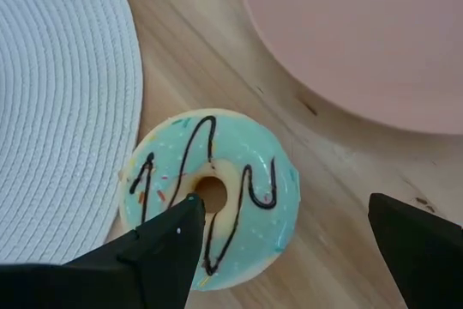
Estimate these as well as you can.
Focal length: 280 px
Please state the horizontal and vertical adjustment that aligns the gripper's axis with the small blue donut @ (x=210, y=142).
3.2 centimetres left / 1.9 centimetres up
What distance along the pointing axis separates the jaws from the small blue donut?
1.8 centimetres
